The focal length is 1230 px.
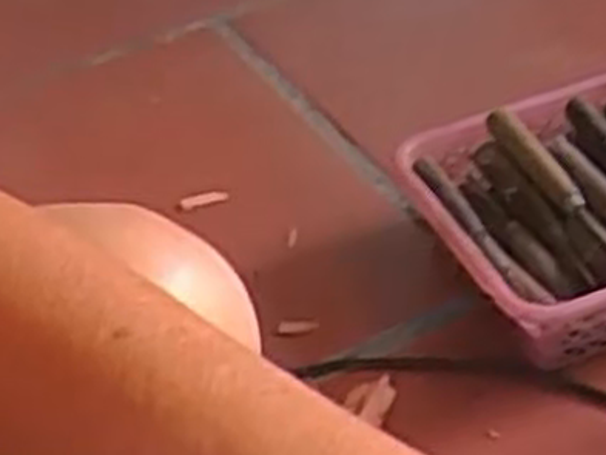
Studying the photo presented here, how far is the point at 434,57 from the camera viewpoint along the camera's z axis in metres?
1.335

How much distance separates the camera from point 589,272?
853 mm

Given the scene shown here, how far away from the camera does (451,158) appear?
96.5 cm

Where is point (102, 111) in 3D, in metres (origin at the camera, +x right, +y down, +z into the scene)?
(-0.198, -0.114, 1.248)

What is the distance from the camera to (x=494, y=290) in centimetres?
82.1

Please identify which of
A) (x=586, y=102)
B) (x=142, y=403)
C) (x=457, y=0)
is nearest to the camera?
(x=142, y=403)

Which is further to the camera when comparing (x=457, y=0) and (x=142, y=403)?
(x=457, y=0)

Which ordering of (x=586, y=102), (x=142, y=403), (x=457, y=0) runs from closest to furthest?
(x=142, y=403), (x=586, y=102), (x=457, y=0)

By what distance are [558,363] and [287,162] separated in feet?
1.127

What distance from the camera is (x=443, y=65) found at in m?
1.339

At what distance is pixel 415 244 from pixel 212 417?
778mm

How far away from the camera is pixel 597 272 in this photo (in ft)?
2.792

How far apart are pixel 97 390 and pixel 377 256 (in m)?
0.782

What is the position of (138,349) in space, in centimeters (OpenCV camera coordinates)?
(-3.4, 2.5, 25.8)

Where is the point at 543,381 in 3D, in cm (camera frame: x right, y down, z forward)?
(17.4, 11.1, 87.4)

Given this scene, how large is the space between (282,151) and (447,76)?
0.317m

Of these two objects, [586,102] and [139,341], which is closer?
[139,341]

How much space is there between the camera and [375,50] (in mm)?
1329

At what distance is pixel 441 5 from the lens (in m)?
1.328

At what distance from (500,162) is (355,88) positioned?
42.3cm

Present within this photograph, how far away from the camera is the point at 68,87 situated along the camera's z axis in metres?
1.324

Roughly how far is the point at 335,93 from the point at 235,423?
1.112 metres
